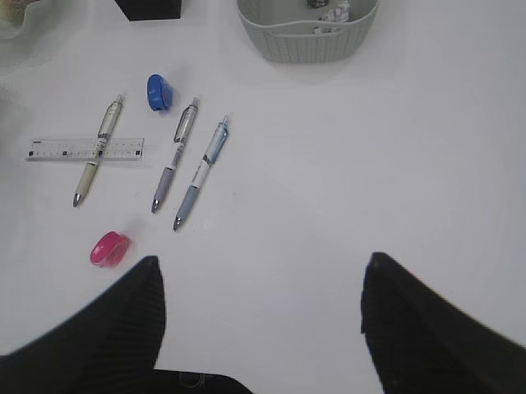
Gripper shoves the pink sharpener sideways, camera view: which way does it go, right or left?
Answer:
Left.
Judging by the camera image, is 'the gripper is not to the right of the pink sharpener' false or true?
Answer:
False.
